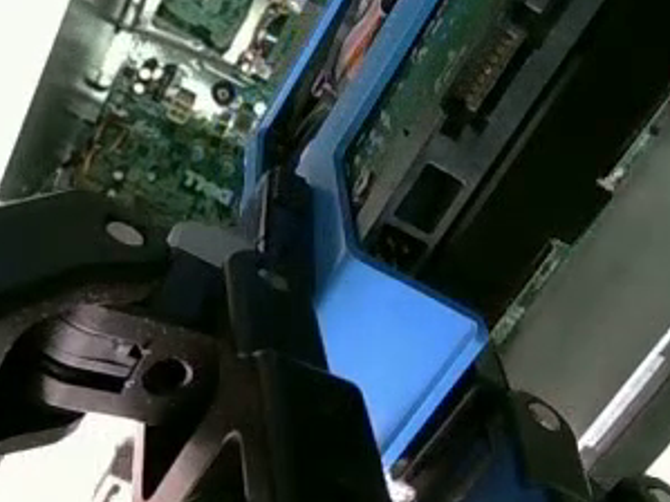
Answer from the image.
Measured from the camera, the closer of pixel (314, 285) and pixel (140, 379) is pixel (140, 379).
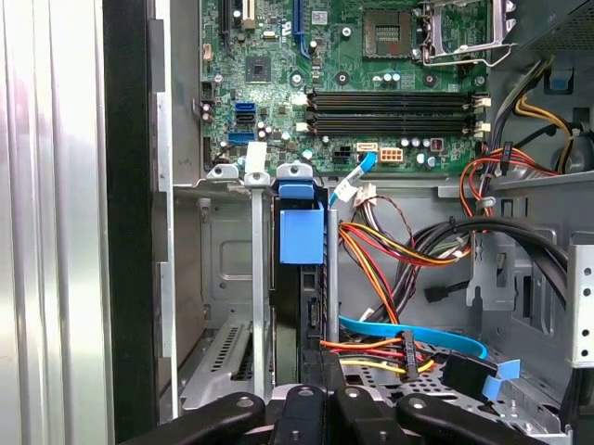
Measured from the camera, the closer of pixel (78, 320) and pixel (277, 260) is pixel (277, 260).
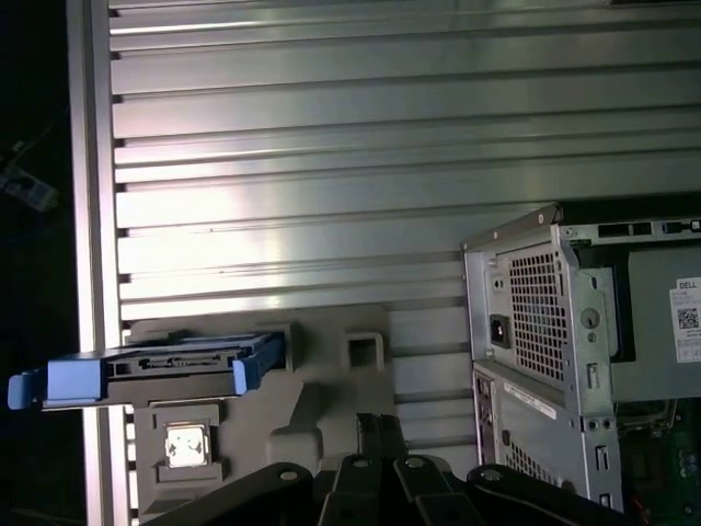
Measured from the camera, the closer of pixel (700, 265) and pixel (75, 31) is pixel (700, 265).
